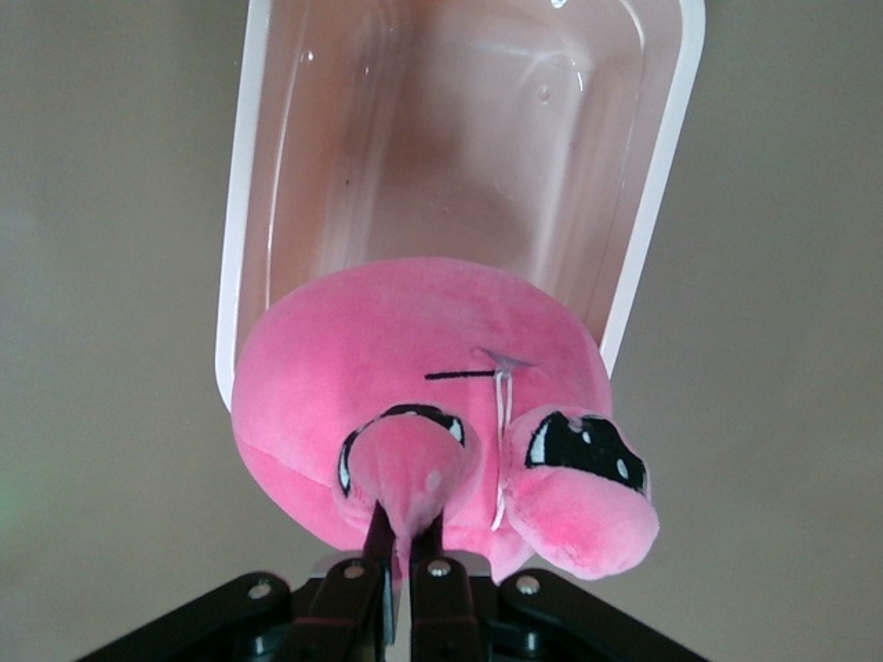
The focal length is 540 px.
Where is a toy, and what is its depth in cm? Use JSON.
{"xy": [424, 386], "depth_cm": 18.8}
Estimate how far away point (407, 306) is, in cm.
20.8
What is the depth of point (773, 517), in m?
0.494
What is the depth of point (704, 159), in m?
0.419
